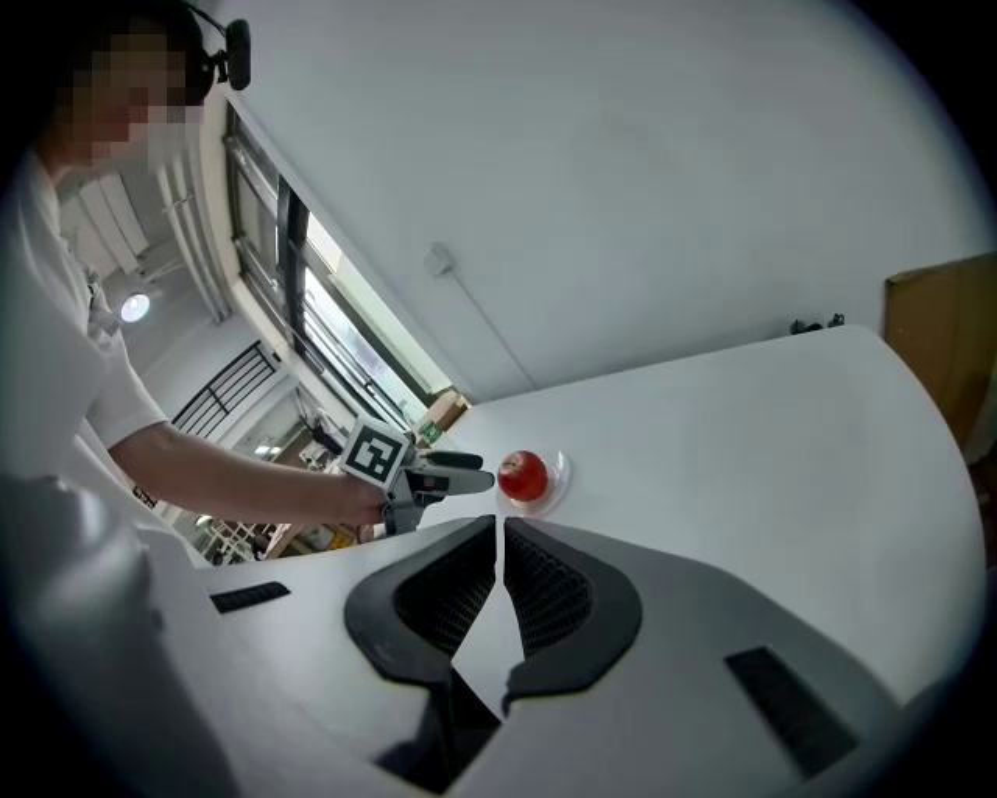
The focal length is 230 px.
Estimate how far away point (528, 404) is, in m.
0.660
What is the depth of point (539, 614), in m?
0.069
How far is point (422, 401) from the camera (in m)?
1.858
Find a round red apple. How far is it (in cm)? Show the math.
Pixel: (521, 473)
Opposite edges: (522, 451), (522, 501)
Span in the image = 501 - 451 = 50 px
Actual span: about 7.9 cm
Depth = focal length * actual span / span in the image = 230 * 7.9 / 50 = 36.3 cm
